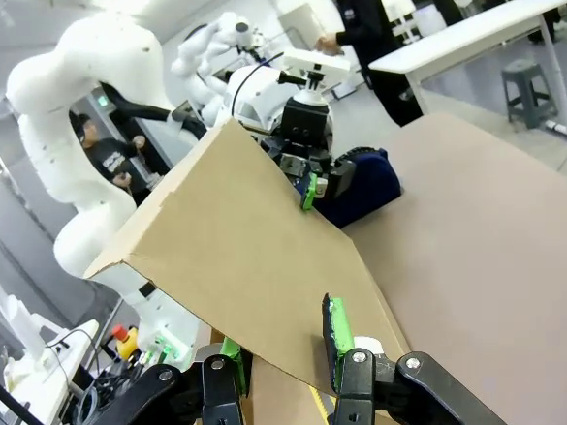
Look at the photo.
The surface at x=182, y=2 lies at roughly 386.8 centimetres from the camera.
Of the two, the surface at x=557, y=130 and the surface at x=478, y=275, the one nearest the camera is the surface at x=478, y=275.
Of the surface at x=517, y=318 and the surface at x=21, y=416, the one farther from the camera is the surface at x=21, y=416.
Comparing the surface at x=296, y=60 with the surface at x=8, y=371, the object at greater depth is the surface at x=8, y=371.
Between the surface at x=182, y=2 and the surface at x=21, y=416, the distance is 471.5 centimetres.
distance from the surface at x=8, y=371 to the surface at x=557, y=130 is roughly 298.1 centimetres
